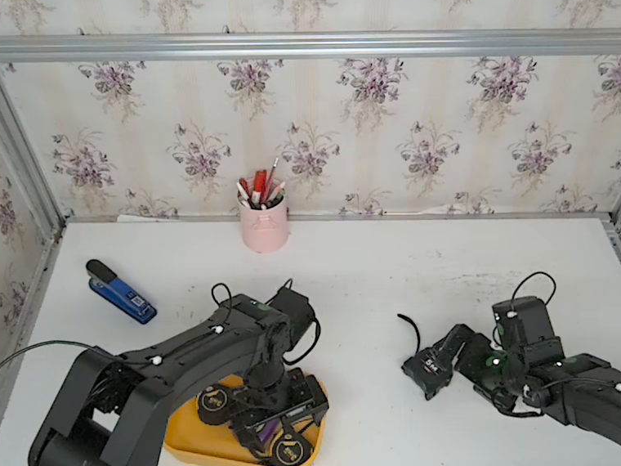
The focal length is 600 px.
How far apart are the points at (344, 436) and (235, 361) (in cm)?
35.7
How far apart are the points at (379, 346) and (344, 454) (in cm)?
20.4
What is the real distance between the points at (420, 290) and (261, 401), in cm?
44.7
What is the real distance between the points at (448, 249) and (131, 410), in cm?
82.6
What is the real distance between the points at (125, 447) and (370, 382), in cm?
55.9
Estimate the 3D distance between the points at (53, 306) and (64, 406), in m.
0.65
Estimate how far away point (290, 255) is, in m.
1.18
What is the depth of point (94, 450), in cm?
50.4
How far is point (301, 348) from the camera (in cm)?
80.8
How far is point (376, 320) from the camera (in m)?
1.07
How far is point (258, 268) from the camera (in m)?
1.16
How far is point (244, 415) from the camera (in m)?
0.81
